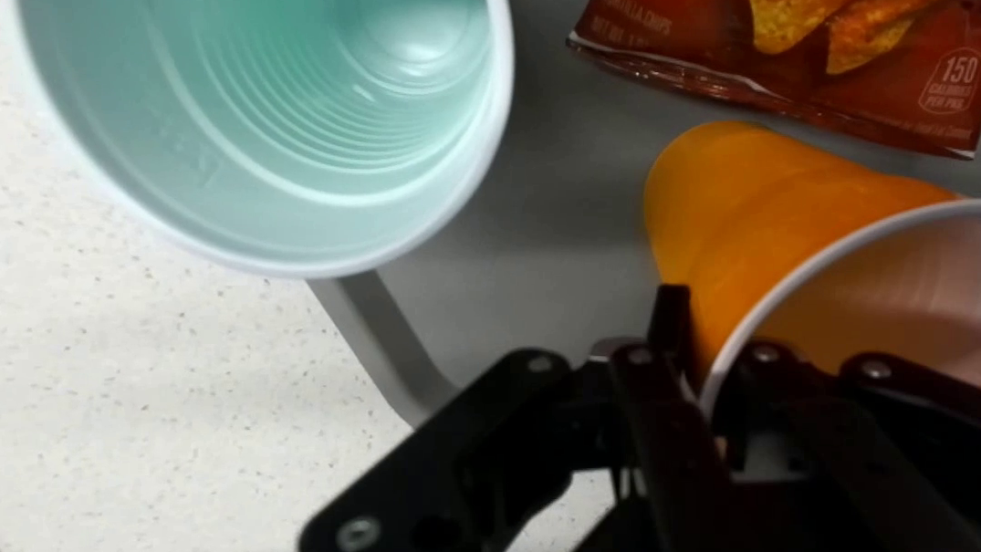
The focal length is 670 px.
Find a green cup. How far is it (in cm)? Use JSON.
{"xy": [272, 70], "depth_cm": 18.7}
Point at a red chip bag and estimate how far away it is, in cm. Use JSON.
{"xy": [835, 29], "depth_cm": 18.6}
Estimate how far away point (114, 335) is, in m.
0.290
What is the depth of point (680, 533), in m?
0.077
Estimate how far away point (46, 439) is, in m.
0.313
